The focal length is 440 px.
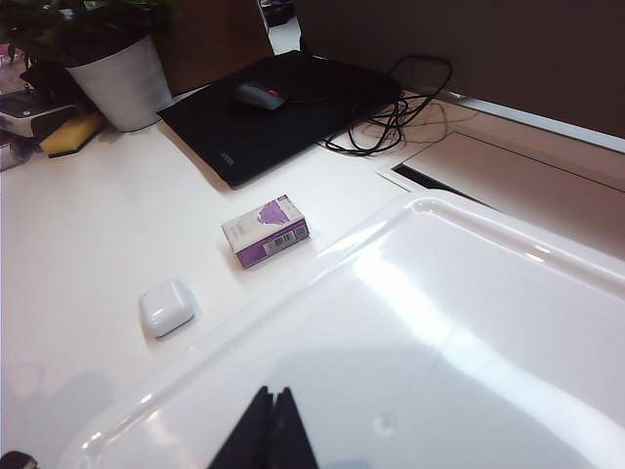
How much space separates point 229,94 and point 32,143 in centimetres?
45.8

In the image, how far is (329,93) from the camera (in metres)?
0.648

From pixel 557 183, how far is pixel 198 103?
0.588 meters

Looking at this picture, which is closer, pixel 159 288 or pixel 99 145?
pixel 159 288

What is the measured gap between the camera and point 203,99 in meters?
0.775

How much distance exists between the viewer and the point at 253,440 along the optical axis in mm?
82

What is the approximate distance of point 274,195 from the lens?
522 mm

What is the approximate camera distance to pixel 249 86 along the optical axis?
2.208ft

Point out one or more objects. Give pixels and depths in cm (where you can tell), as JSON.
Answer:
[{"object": "pale top plate", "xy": [469, 323]}, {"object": "plant pot", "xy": [122, 79], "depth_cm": 76.8}]

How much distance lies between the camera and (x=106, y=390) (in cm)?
36.5

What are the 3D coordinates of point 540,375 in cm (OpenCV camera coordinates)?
(13.6, 8.7, 27.2)

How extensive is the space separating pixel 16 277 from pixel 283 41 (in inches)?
28.66

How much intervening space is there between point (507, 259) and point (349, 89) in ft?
1.255

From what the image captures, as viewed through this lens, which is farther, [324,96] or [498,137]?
[324,96]

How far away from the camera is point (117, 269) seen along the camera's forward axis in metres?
0.496

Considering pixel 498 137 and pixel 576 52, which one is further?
pixel 498 137

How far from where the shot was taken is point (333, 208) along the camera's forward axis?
1.541ft

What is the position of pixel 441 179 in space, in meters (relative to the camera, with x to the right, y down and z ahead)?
(0.126, -0.055, 0.453)
